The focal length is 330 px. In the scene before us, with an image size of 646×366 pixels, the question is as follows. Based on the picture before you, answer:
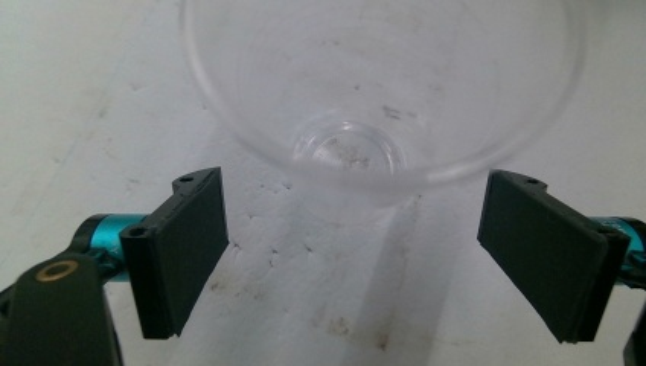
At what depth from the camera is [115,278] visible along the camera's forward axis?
0.238 ft

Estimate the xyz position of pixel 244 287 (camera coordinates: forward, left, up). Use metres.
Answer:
(0.134, 0.032, -0.042)

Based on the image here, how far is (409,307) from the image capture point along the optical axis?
131 mm

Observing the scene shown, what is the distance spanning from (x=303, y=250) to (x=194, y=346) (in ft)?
0.18

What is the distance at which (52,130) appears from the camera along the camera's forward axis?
0.513 ft

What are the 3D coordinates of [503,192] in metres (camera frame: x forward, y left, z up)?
(0.093, -0.051, -0.003)

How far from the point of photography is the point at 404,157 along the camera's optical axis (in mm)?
151

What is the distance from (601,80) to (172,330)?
0.21 m

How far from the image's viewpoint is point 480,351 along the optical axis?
126mm

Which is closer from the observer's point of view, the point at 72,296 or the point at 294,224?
the point at 72,296

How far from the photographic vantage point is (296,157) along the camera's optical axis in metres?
0.15

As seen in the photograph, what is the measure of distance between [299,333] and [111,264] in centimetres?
7.9

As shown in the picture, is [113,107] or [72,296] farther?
[113,107]

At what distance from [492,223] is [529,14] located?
14.0 cm

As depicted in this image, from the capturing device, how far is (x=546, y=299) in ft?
0.26

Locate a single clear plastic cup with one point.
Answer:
(381, 98)

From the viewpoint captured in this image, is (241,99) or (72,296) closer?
(72,296)

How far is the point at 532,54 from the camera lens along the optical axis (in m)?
0.17
